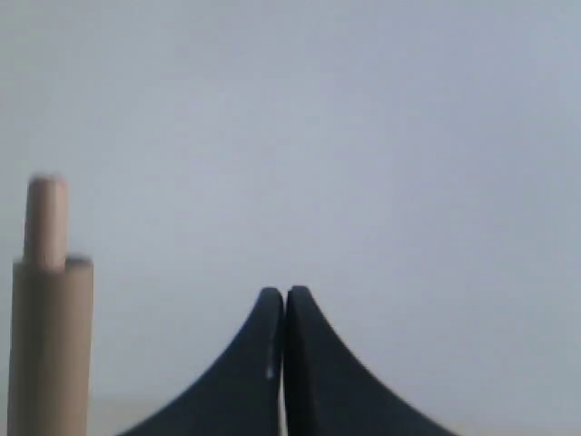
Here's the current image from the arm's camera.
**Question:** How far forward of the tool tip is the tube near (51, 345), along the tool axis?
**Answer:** Around 14.1 cm to go.

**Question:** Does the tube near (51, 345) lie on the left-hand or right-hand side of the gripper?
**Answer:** Left, no doubt.

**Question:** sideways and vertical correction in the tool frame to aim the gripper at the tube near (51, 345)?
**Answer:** Go 15.1 cm left and 11.9 cm down.

